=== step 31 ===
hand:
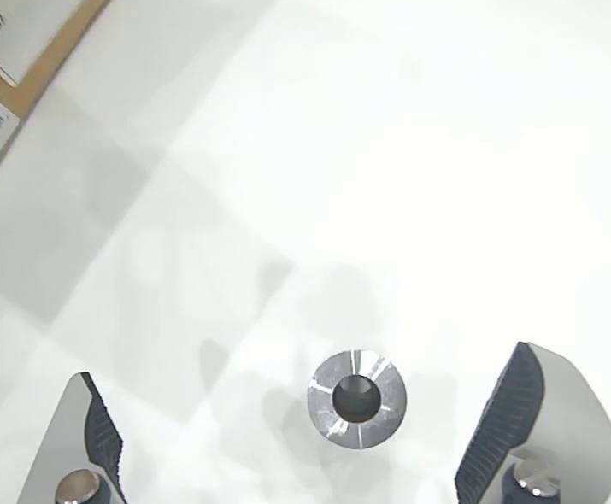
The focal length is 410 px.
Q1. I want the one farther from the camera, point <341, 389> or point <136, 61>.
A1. point <136, 61>

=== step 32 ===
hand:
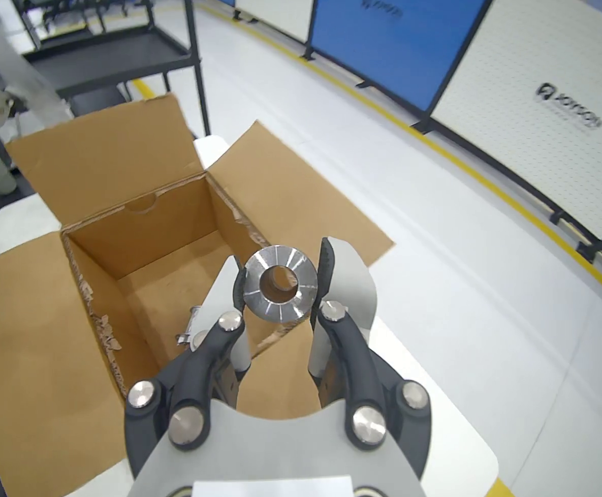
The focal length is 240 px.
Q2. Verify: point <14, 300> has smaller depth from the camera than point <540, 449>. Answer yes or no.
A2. yes

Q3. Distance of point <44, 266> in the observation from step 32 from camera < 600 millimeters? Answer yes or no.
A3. yes

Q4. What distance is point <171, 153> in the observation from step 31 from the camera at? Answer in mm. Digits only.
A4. 238

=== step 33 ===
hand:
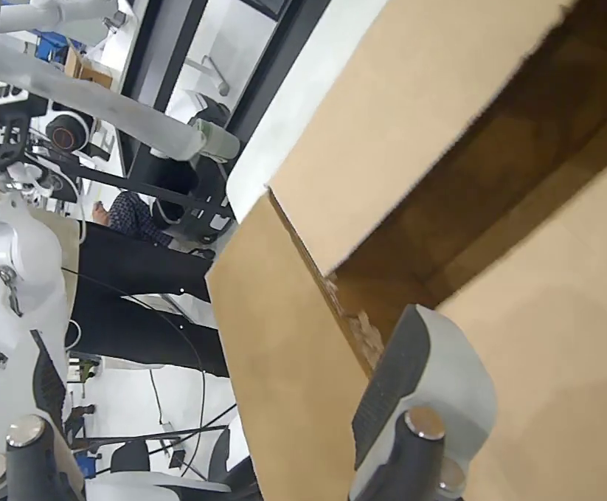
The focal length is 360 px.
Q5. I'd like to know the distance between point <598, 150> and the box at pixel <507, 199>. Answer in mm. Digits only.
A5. 68

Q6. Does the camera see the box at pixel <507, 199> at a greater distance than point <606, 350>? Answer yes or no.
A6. yes

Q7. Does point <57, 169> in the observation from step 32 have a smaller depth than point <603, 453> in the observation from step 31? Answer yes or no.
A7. no

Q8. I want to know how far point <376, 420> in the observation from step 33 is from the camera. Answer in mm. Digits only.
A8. 87

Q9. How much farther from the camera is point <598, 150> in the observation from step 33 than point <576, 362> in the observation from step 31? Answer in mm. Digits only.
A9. 117

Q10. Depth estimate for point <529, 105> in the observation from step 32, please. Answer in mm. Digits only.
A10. 1494

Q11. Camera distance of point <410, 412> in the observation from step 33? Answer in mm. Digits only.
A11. 77

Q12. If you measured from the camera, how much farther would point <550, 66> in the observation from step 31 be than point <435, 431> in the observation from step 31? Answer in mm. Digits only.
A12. 41

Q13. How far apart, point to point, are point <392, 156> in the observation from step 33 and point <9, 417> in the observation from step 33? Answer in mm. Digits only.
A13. 212

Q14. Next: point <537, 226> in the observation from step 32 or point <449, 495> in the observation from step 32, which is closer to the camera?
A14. point <449, 495> in the observation from step 32

